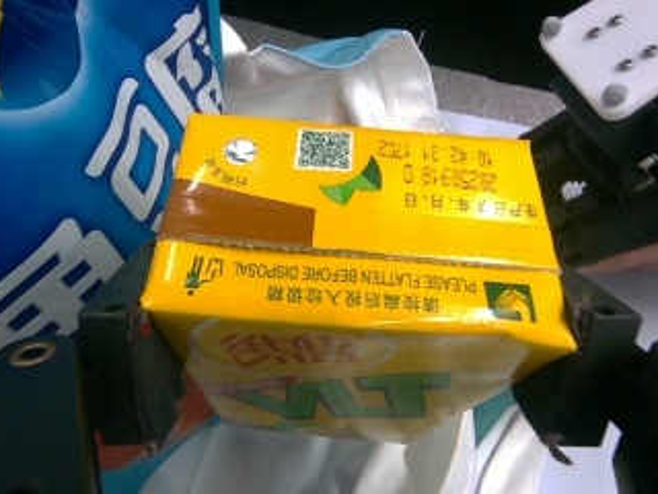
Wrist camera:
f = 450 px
Which is nearest the camera out of the yellow drink carton at x=352, y=278 and the spot at x=426, y=460? If it isn't there, say absent.
Answer: The yellow drink carton at x=352, y=278.
